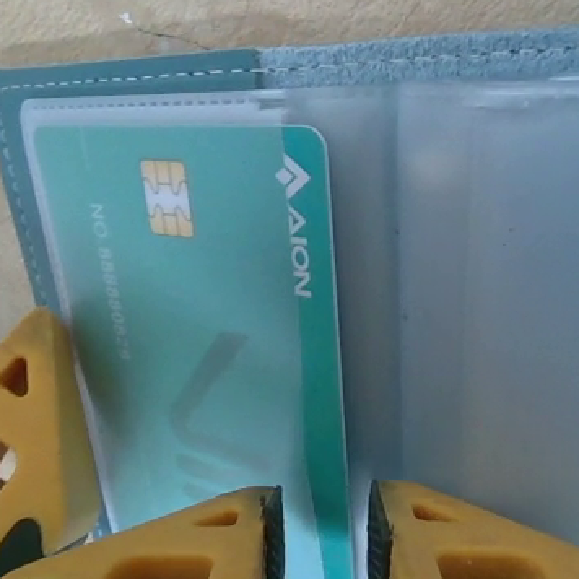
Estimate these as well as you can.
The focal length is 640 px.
Input: Would the gripper still be short of the teal credit card @ (191, 239) after advancing 0.03 metres in the direction it points? Return JSON.
Output: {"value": false}
Input: Where does the teal credit card @ (191, 239) sit laterally compared with the fingertips in m? Return JSON. Use signs: + is left.
Output: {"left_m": 0.020}
Input: How big a vertical shift, in the gripper's own frame, aims the gripper at the teal credit card @ (191, 239) in m? Return JSON. Use signs: + is down.
Output: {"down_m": -0.036}
